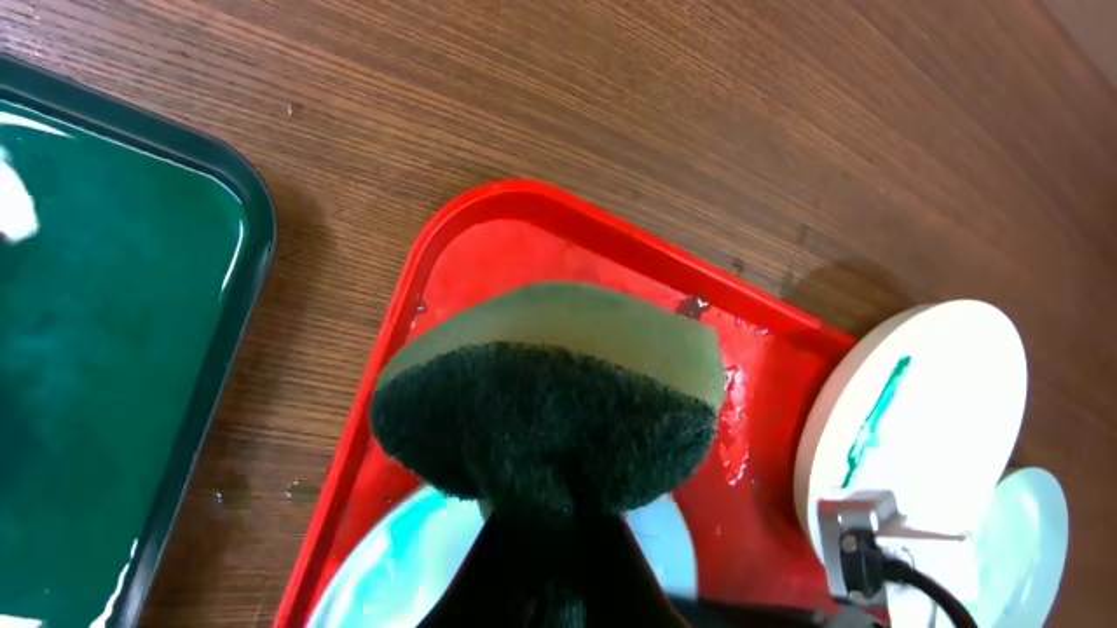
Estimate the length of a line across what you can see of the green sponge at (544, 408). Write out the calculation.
Physical size ≈ 3.5 cm
Opposite edges: (521, 514), (573, 284)
Apparent size = √((573 − 521)² + (514 − 284)²) = 236 px
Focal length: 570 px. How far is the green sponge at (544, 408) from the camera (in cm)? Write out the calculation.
Depth = focal length × physical size / apparent size = 570 × 3.5 / 236 = 8.5 cm
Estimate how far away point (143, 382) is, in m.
0.185
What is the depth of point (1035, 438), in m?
0.465
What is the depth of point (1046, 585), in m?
0.477
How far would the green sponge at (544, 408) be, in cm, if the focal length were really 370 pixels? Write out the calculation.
Depth = focal length × physical size / apparent size = 370 × 3.5 / 236 = 5.5 cm
